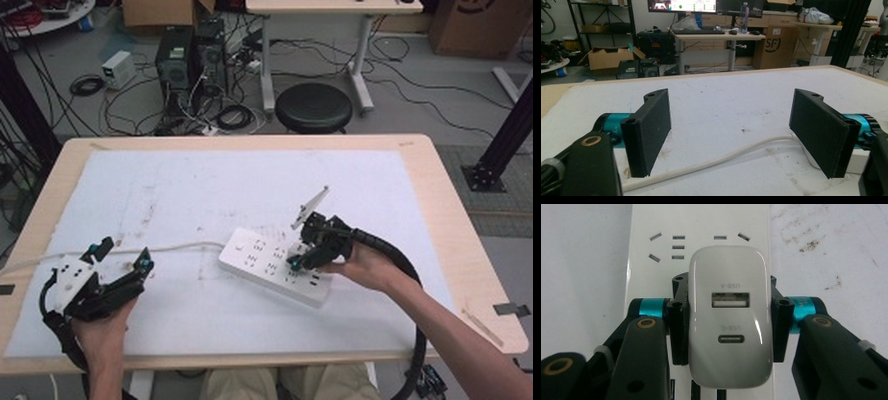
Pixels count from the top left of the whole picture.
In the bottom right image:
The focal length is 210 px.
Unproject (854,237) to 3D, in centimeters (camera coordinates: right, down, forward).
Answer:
(10.4, -4.8, 15.9)

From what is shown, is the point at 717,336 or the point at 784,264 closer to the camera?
the point at 717,336

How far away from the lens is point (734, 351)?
8.4cm

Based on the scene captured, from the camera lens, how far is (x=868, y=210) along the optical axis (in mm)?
163

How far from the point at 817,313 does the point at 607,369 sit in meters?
0.079

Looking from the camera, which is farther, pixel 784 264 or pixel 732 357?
pixel 784 264

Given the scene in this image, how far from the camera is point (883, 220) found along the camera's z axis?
0.530 feet

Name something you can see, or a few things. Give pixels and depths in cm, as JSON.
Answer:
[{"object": "white USB charger", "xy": [728, 317], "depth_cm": 8.6}, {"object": "power strip", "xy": [699, 216], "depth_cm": 12.8}]

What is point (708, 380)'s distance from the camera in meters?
0.083

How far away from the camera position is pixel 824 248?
157mm

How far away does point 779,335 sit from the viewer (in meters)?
0.088

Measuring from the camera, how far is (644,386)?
5.0cm

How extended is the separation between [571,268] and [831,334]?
17.2 cm

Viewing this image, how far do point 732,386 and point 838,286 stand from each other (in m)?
0.116

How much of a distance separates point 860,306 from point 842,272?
0.027m

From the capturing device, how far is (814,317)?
81 millimetres

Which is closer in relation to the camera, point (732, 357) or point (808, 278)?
point (732, 357)

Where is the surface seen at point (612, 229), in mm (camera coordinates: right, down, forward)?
(-79, -56, 157)
